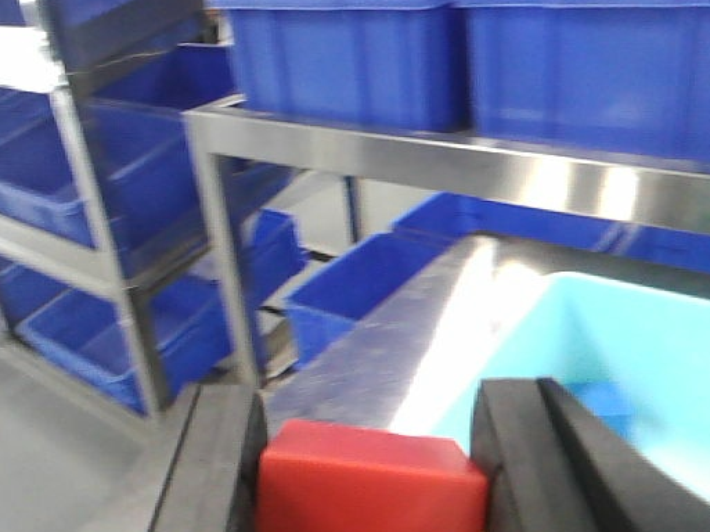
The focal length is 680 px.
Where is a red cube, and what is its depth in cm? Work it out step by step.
Pixel: (367, 511)
Edge pixels: (258, 507), (485, 507)
Size in the image = 485 - 258 = 227 px
Actual size ≈ 3.2 cm
Distance from the camera = focal length · actual size / size in the image = 680 · 3.2 / 227 = 9.6 cm
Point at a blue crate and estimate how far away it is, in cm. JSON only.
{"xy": [379, 61], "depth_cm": 83.4}
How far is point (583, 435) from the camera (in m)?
0.090
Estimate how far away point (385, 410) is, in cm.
52.3
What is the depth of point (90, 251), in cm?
129.4
